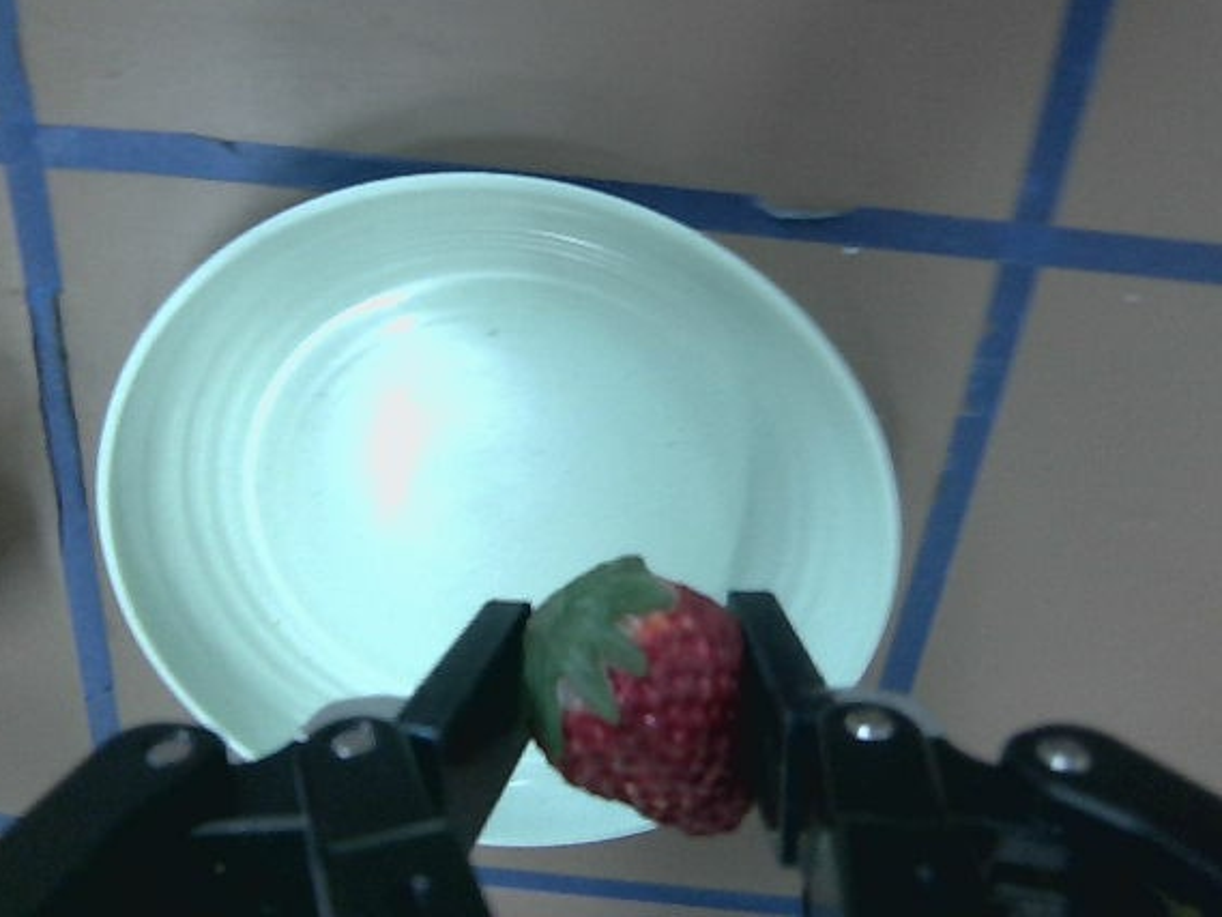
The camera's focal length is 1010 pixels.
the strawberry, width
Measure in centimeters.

Looks like 2.8cm.

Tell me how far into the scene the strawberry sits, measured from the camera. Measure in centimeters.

Roughly 12.8cm.

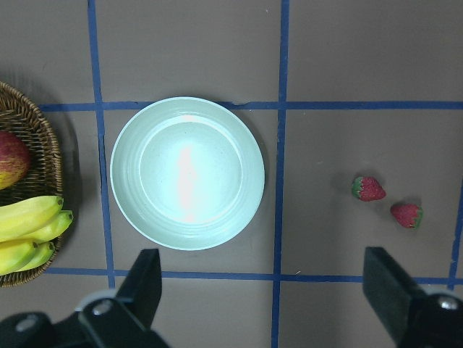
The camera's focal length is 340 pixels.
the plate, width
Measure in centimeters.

Looks like 19.5cm.

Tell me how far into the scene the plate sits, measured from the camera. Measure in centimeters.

Roughly 44.1cm.

